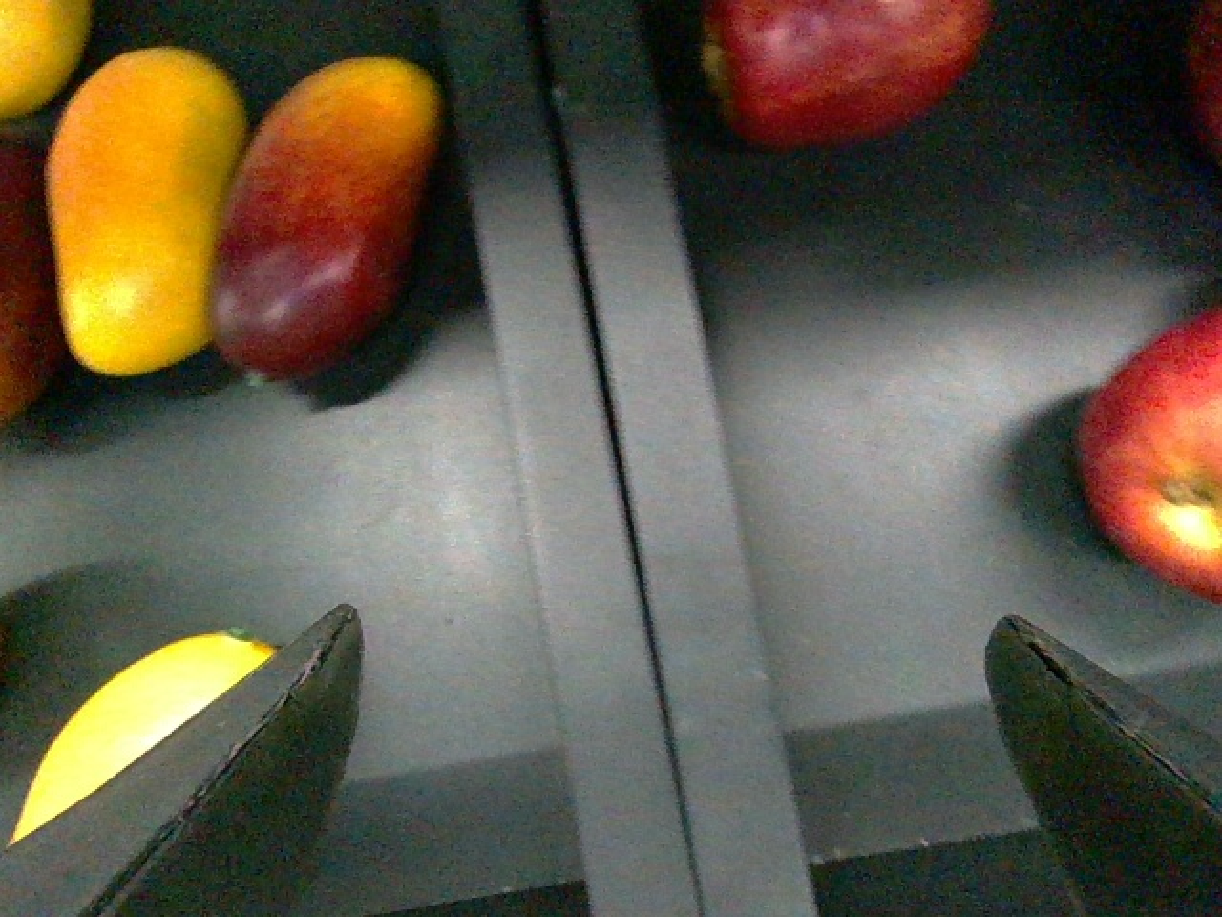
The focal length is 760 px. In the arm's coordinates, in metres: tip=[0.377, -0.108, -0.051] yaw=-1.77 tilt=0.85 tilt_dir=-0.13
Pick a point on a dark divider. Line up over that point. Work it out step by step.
Dark divider: at (594, 459)
Going straight down, the gripper lands at: (666, 675)
Gap right in the image ~ -0.019 m
Gap up in the image ~ 0.053 m
Image right, in the arm's axes = (cos(yaw), sin(yaw)) = (cos(-1.77), sin(-1.77)) = (-0.198, -0.980)
Image up, in the arm's axes = (-sin(yaw), cos(yaw)) = (0.980, -0.198)
Move = gap right * image right + gap up * image up = -0.019 * (-0.198, -0.980) + 0.053 * (0.980, -0.198) = (0.056, 0.008) m
Target = tip + move = (0.377, -0.108) + (0.056, 0.008) = (0.433, -0.100) m
Length of the move = sqrt(0.056**2 + 0.008**2) = 0.057 m
Already lined up (within 0.02 m)? 0.057 >= 0.02, so no
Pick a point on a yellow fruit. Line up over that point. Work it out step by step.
Yellow fruit: at (126, 717)
Going straight down, the gripper lands at: (666, 675)
Gap right in the image ~ -0.155 m
Gap up in the image ~ -0.013 m
Image right, in the arm's axes = (cos(yaw), sin(yaw)) = (cos(-1.77), sin(-1.77)) = (-0.198, -0.980)
Image up, in the arm's axes = (-sin(yaw), cos(yaw)) = (0.980, -0.198)
Move = gap right * image right + gap up * image up = -0.155 * (-0.198, -0.980) + (-0.013) * (0.980, -0.198) = (0.018, 0.154) m
Target = tip + move = (0.377, -0.108) + (0.018, 0.154) = (0.395, 0.046) m
Length of the move = sqrt(0.018**2 + 0.154**2) = 0.155 m
Already lined up (within 0.02 m)? 0.155 >= 0.02, so no
